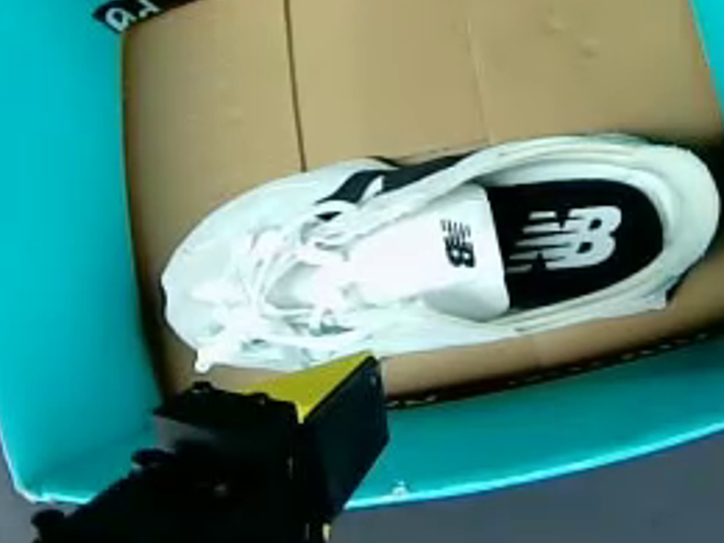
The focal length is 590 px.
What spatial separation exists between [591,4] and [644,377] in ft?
0.722

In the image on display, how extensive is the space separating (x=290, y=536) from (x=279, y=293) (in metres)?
0.190

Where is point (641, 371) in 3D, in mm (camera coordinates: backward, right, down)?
(-256, 129, 52)

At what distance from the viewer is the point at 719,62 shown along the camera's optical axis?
0.866 ft

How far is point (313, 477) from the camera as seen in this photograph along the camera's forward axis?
0.092 m

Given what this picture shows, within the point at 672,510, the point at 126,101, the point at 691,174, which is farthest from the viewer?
the point at 126,101

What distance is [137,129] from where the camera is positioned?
38.9 centimetres

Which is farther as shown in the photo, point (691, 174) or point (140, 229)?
point (140, 229)

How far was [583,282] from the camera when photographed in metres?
0.260

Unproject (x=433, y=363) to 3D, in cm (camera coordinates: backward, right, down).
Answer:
(-33.1, 3.8, 5.2)

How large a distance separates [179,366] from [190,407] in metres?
0.314

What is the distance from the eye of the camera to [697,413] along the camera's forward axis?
16.9cm

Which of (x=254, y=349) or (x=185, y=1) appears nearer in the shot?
(x=254, y=349)

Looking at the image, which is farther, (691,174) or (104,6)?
(104,6)

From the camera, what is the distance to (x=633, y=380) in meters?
0.245

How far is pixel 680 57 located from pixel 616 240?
0.432 feet

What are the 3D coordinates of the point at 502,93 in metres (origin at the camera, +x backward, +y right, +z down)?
(-0.320, 0.079, -0.103)

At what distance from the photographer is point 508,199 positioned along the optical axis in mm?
272

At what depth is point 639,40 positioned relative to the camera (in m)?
0.294

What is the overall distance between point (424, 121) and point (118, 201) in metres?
0.217

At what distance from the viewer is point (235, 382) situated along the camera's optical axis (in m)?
0.371

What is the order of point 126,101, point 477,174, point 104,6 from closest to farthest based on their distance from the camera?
point 477,174 < point 104,6 < point 126,101

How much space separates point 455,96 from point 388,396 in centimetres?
17.9
